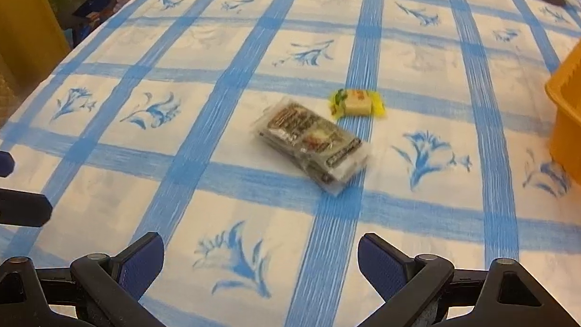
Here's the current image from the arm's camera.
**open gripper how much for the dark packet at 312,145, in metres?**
Looks like 0.04 m.

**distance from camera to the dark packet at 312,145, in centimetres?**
Maybe 24 cm.

